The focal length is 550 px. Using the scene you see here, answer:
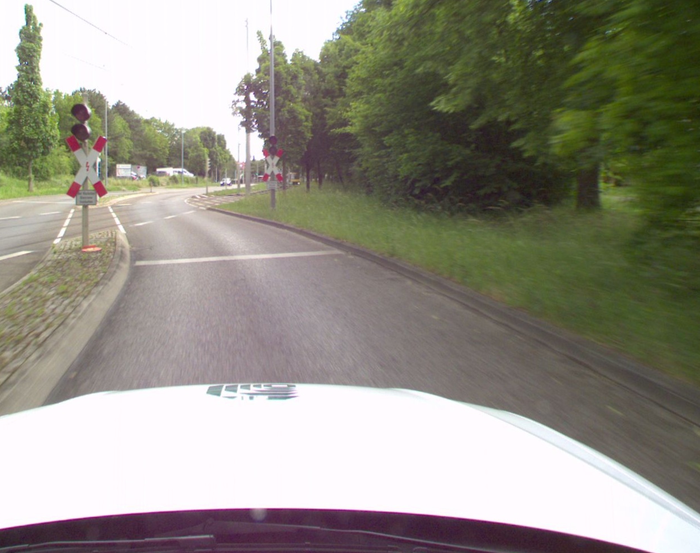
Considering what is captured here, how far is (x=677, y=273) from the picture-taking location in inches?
279

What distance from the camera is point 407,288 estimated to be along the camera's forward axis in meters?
7.73

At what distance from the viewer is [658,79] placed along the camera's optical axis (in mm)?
4838

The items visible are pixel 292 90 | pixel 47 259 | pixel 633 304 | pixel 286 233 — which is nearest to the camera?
pixel 633 304

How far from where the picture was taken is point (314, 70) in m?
35.3

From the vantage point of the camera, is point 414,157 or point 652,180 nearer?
point 652,180

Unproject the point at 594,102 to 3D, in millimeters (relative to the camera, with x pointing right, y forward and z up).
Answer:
(2321, 5679, 1697)

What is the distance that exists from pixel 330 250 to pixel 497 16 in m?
5.76

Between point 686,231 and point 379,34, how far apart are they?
4.63 meters

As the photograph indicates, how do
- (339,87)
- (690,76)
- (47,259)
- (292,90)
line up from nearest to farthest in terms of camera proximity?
(690,76) < (47,259) < (292,90) < (339,87)

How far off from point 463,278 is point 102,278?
4.91 metres

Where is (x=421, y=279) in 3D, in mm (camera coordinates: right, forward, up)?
(921, 8077, 4)

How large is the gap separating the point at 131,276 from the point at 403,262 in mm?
4280

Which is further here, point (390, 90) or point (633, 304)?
point (390, 90)

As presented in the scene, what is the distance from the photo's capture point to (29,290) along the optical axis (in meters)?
6.32

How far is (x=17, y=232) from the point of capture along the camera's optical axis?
572 inches

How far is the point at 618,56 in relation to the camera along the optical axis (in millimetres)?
4408

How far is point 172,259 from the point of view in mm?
9954

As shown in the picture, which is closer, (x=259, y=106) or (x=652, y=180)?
(x=652, y=180)

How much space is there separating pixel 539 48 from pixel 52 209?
21784 mm

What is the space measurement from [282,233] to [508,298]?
9.05 m

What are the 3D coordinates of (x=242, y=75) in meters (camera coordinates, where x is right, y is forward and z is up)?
(-5.48, 26.22, 10.01)

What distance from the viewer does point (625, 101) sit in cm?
484
